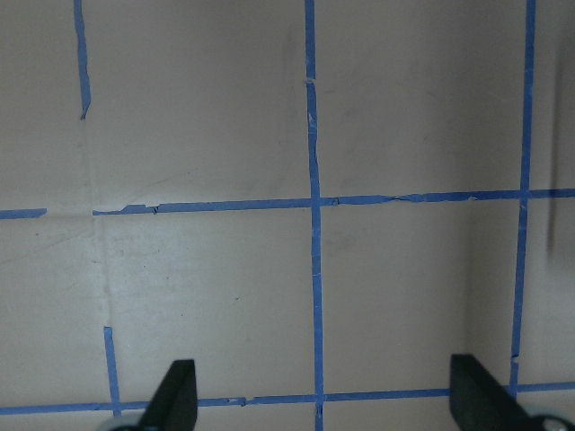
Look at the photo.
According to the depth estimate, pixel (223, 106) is 0.449m from the camera.
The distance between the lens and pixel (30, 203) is 0.461m.
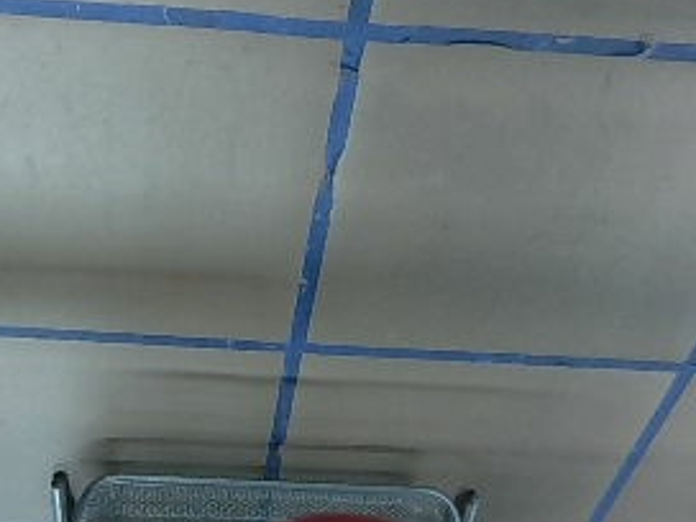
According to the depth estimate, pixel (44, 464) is 0.785m from the camera.
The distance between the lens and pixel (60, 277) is 0.639m.
